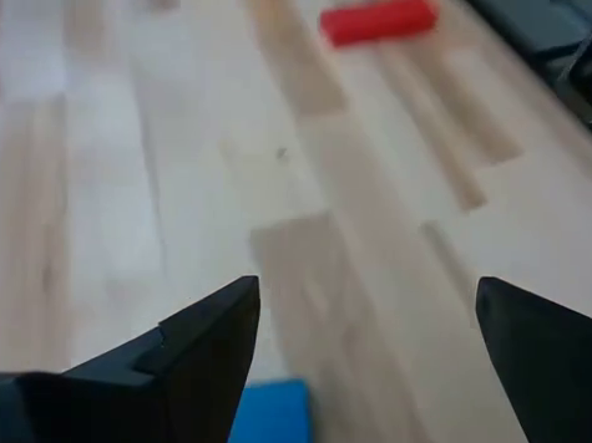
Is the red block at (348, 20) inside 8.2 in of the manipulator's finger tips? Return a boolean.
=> False
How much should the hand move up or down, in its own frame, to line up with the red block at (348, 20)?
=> Up by 3.9 in
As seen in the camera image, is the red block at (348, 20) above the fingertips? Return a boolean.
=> True
